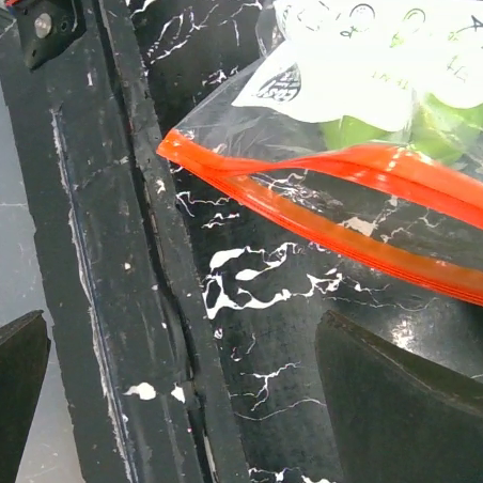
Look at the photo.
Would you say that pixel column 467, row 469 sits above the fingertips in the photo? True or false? False.
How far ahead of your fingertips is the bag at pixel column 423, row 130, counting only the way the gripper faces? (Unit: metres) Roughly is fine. About 0.03 m.
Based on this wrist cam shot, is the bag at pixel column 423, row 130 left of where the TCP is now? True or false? False.
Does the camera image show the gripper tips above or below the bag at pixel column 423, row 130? Below.
